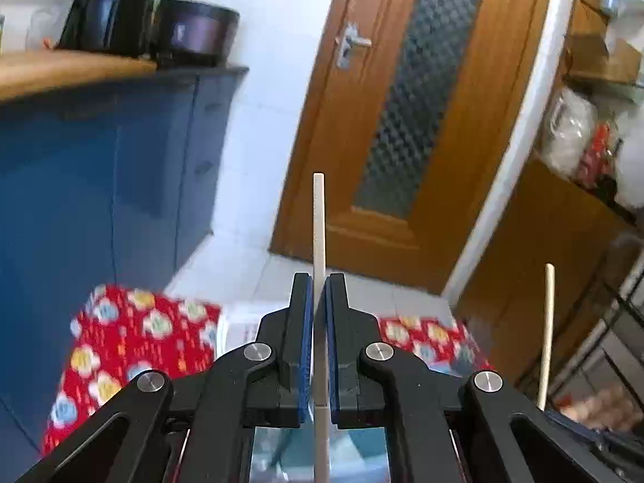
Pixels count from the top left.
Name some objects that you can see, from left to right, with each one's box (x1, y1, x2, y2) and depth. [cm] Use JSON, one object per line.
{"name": "blue kitchen cabinet", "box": [113, 76, 195, 291], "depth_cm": 77.6}
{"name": "blue kitchen cabinet", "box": [176, 76, 238, 268], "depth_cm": 113.1}
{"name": "white plastic bag", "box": [541, 87, 596, 179], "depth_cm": 100.2}
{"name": "red bottle", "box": [575, 122, 610, 189], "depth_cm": 86.9}

